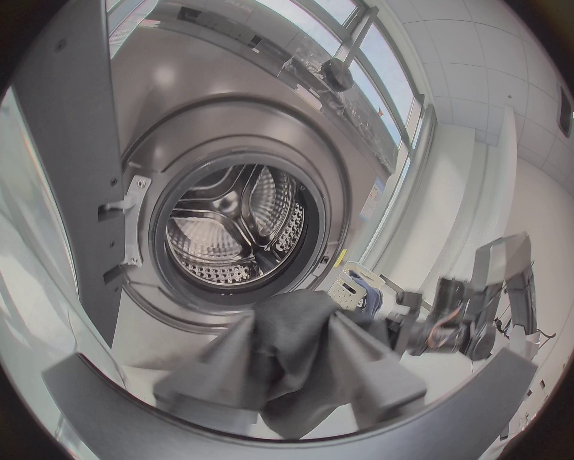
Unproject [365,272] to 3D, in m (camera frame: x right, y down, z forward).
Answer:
(0.522, 0.287, 0.951)

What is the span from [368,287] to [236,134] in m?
0.701

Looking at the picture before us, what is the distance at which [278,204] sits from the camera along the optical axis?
598 millimetres

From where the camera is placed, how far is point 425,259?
66.45 inches

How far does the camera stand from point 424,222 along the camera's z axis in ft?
5.727

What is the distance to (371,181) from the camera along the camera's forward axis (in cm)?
33.0

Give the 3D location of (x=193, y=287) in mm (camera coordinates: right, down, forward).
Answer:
(-185, 114, 269)

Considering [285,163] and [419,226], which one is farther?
[419,226]

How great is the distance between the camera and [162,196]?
0.160 metres

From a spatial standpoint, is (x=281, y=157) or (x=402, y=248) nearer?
(x=281, y=157)

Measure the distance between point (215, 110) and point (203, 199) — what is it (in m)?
0.337

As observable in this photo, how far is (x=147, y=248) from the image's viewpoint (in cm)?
17.4

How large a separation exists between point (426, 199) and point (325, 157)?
8.088 feet

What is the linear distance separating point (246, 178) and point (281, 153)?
0.295 m

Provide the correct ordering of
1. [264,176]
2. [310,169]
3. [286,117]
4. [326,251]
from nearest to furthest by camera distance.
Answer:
[286,117] < [310,169] < [326,251] < [264,176]

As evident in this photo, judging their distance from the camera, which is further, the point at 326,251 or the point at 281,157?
the point at 326,251

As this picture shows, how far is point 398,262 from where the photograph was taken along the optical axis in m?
1.963

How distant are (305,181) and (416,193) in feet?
8.224

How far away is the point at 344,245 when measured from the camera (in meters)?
0.379

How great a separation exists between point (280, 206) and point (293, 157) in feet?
1.236

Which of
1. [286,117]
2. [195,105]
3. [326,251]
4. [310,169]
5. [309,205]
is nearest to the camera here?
[195,105]

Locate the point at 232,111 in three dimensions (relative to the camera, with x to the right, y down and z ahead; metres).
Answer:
(-0.068, -0.148, 0.160)

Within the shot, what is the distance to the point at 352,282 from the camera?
0.653 m
